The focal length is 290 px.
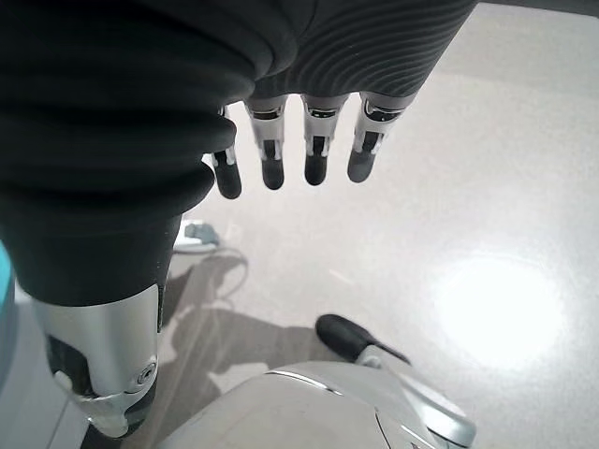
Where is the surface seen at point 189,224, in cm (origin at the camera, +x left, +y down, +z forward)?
(23.0, -0.3, 62.6)

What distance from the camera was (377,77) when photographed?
0.089 meters

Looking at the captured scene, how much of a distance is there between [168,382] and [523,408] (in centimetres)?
69.8

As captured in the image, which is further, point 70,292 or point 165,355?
point 165,355

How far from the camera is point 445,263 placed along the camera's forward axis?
54.2cm

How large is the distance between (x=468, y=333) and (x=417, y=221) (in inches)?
8.64

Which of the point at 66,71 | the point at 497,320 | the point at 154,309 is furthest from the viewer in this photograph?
the point at 497,320

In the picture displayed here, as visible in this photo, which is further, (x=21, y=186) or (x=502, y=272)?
(x=502, y=272)

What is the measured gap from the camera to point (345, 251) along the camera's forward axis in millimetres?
603

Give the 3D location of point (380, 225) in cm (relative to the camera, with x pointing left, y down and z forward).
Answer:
(-17.4, -0.1, 58.8)

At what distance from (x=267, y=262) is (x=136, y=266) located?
58.6 centimetres

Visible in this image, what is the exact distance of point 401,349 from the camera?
54.0cm

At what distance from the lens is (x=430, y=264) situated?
0.551 meters

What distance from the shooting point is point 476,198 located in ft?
1.773

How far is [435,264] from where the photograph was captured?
0.548 m

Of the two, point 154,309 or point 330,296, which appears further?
point 330,296

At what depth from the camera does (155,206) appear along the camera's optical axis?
0.061 m

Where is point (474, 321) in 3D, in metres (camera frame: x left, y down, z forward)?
(-0.322, 0.170, 0.516)

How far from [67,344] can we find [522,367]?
64.4 centimetres

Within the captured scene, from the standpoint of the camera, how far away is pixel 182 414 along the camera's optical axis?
0.637 m

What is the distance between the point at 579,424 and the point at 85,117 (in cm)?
72.7

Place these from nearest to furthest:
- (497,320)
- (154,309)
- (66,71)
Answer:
(66,71)
(154,309)
(497,320)

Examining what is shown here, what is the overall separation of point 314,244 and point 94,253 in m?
0.572
